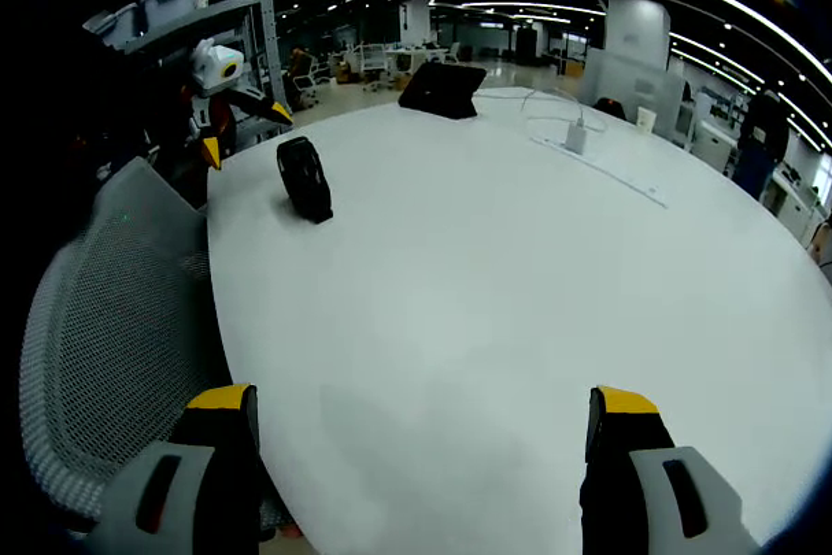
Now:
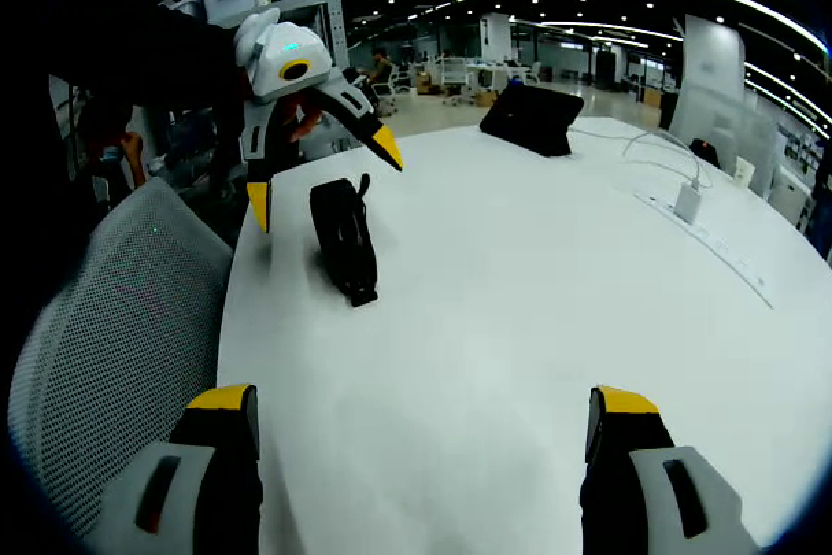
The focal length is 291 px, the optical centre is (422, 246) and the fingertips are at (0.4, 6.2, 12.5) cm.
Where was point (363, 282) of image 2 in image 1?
[322, 209]
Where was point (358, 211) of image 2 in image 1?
[315, 157]
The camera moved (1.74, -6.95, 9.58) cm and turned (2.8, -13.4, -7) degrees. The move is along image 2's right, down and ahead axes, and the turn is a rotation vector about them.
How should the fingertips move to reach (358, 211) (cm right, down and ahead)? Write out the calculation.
In image 1: (315, 157)
Lens distortion: too large to triangulate
Depth by eye ≈ 25.6 cm
Right of the camera ≈ -5.8 cm
Down from the camera ≈ -3.1 cm
From the fingertips = (right, down, depth) - fingertips = (-5.8, -3.1, 25.6) - (0.4, 6.2, 12.5) = (-6.2, -9.3, 13.1) cm
Between the fingers? no
